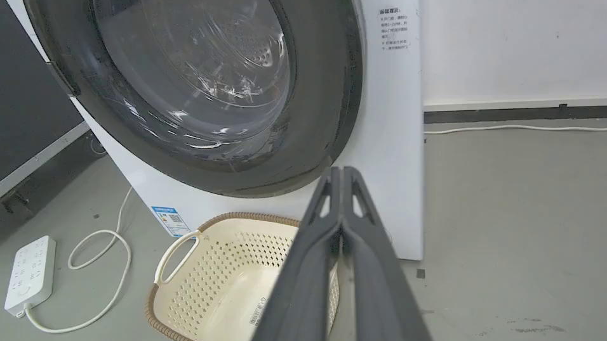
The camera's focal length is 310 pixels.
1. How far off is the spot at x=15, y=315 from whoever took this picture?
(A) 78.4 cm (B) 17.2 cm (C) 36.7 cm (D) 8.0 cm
(A)
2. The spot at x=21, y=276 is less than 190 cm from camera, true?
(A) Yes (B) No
(A)
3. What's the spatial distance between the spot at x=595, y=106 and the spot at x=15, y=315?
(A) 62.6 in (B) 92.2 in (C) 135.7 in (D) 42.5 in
(A)
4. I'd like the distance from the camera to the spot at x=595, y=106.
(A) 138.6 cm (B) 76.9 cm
(B)
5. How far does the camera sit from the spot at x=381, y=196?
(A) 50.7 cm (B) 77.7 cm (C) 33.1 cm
(A)
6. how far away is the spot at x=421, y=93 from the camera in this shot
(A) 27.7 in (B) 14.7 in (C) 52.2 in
(B)
